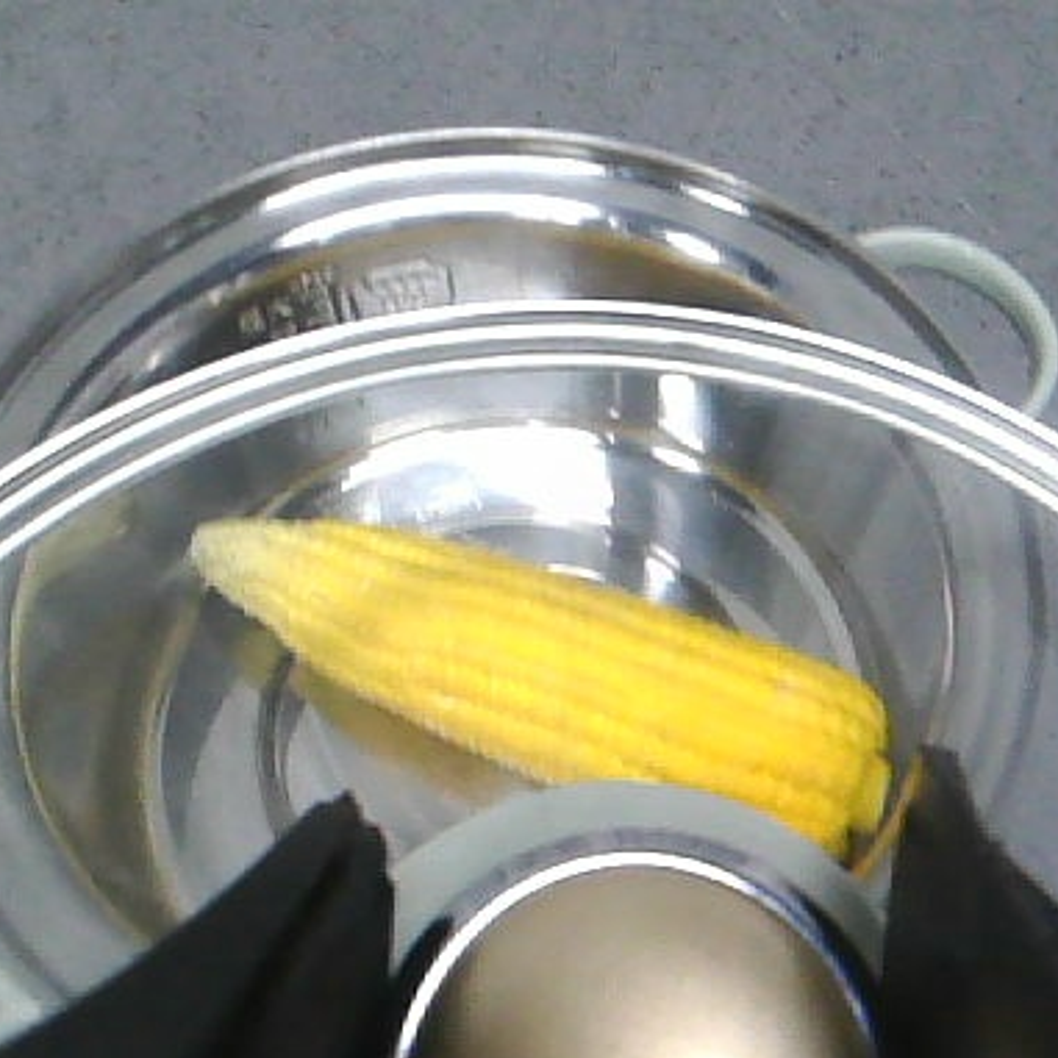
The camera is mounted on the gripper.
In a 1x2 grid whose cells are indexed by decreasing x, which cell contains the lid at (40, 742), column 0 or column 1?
Column 1
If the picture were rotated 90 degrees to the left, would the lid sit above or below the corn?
Below
